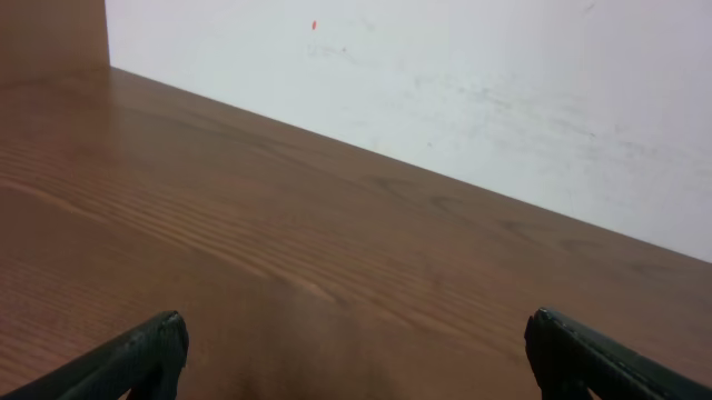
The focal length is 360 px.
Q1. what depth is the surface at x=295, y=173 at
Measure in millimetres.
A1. 489 millimetres.

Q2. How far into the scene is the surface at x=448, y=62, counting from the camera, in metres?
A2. 0.531 metres.

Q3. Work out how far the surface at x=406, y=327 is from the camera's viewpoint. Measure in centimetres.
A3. 31.8 centimetres.

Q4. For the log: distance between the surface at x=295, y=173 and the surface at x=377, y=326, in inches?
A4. 9.9 inches.

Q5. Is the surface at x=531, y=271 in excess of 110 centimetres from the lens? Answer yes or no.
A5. No.

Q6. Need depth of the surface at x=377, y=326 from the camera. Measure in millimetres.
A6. 311 millimetres.

